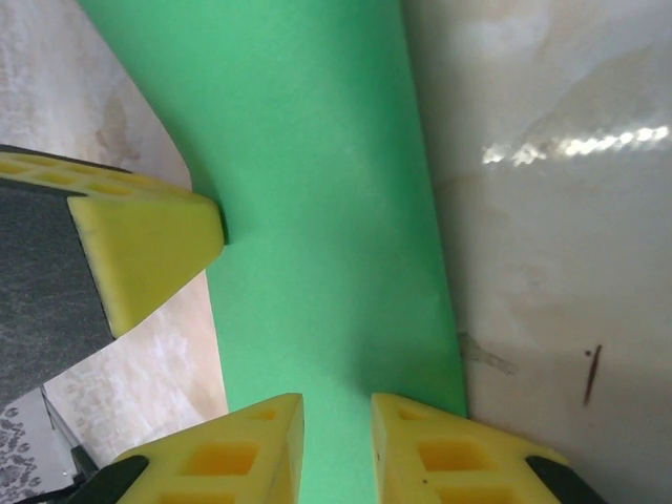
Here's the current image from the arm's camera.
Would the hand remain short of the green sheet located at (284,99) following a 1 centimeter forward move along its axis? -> Yes
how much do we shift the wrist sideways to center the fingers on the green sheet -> Left 1.2 centimeters
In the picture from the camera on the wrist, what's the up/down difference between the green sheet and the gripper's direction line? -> Up 6.4 centimeters
